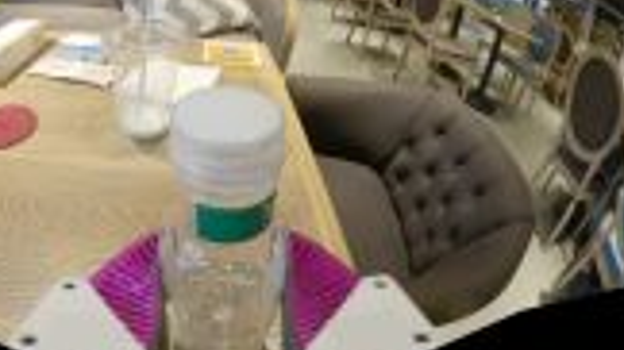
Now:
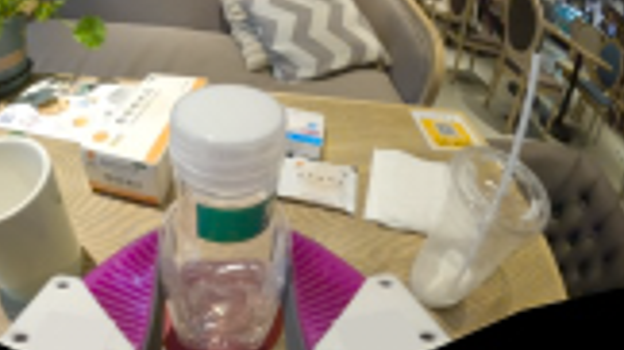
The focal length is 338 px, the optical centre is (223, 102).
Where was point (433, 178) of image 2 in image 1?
[185, 74]
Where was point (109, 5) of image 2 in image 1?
out of view
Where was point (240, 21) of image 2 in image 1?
out of view
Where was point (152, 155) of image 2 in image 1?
out of view
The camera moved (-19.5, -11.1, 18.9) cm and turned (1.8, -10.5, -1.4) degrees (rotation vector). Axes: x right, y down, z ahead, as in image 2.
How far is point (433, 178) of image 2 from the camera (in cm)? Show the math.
In image 1: (185, 74)
Lens distortion: too large to triangulate
Estimated depth ≈ 31.1 cm
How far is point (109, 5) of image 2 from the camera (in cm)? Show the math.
In image 1: out of view, so can't triangulate
Estimated depth ≈ 141.7 cm
